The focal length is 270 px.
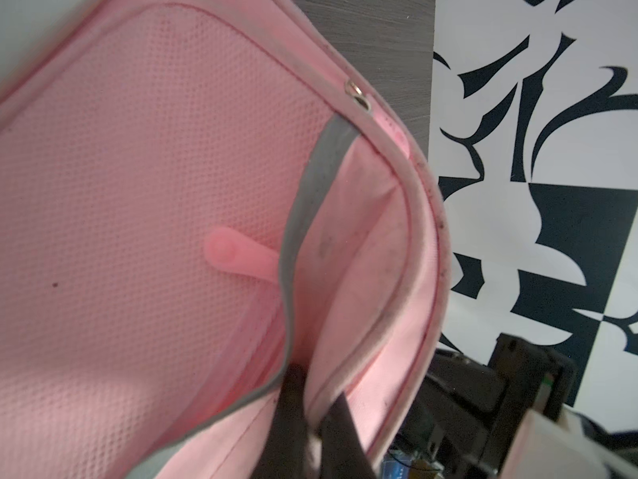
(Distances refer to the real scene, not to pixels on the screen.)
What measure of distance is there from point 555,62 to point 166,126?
1.925 feet

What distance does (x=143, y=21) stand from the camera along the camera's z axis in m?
0.076

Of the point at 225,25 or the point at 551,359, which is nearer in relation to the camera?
the point at 225,25

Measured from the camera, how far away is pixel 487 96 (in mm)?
498

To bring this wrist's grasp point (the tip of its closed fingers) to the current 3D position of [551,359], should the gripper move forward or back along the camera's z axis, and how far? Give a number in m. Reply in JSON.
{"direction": "forward", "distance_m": 0.064}

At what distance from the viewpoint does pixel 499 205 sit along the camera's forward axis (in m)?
0.544

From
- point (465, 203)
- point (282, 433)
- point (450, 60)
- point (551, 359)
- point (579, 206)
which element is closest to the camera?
point (282, 433)

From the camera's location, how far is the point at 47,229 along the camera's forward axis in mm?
77

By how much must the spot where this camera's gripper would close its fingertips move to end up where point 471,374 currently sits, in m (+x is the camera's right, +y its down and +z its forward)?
(0.096, 0.028, 0.071)

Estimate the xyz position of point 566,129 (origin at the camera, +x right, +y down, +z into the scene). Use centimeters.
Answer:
(39.9, -16.7, 44.3)

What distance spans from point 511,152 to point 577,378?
17.03 inches

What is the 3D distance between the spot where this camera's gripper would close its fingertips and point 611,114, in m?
0.578

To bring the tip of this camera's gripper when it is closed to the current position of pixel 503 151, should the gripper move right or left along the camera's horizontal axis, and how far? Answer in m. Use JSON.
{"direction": "right", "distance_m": 0.348}

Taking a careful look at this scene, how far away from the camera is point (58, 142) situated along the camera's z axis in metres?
0.077

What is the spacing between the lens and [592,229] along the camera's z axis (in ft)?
1.519

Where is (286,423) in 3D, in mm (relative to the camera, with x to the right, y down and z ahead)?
(-8, 43, 68)

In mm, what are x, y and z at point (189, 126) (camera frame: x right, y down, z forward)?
(-42, -34, 83)

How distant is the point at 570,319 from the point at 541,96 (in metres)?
0.385

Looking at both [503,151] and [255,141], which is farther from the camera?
[503,151]

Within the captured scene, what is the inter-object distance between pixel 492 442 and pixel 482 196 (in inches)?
19.91

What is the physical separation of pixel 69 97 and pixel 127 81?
1.8 centimetres

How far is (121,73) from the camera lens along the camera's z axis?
78 millimetres

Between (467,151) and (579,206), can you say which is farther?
(467,151)

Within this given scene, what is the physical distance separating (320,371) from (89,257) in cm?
7.7

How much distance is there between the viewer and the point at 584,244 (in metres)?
0.476

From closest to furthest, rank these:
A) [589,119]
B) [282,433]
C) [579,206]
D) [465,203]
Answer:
[282,433]
[589,119]
[579,206]
[465,203]

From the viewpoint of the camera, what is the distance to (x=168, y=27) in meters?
0.077
